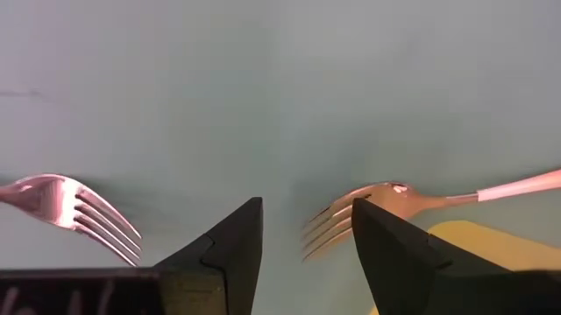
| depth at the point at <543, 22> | 10.1cm. |
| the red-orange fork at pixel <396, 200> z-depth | 12.1cm. |
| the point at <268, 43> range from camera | 9.6cm. |
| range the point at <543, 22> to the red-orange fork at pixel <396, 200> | 8.3cm. |
